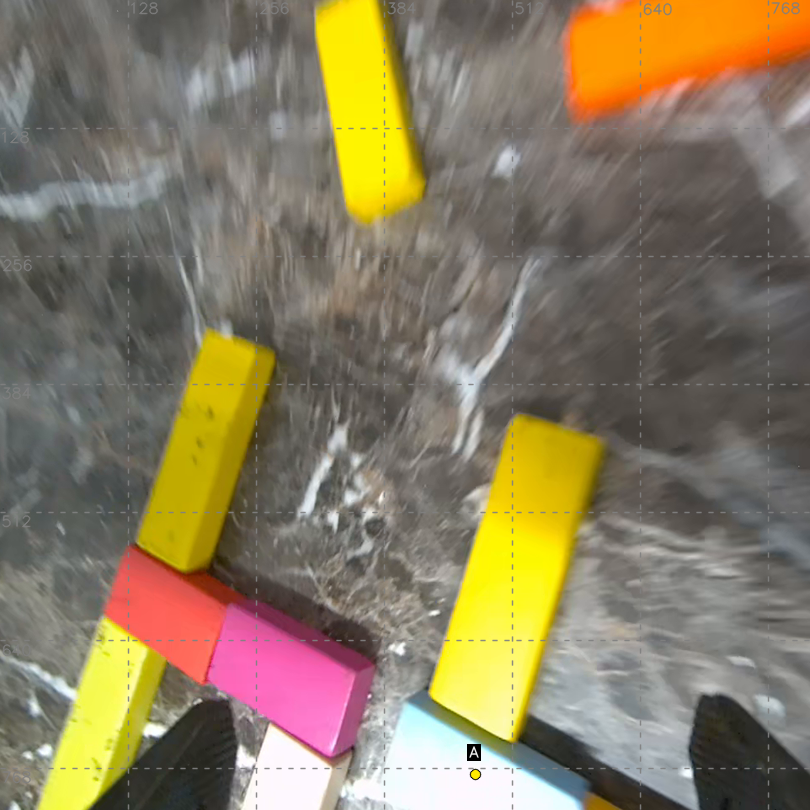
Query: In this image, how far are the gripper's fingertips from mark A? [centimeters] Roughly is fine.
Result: 10
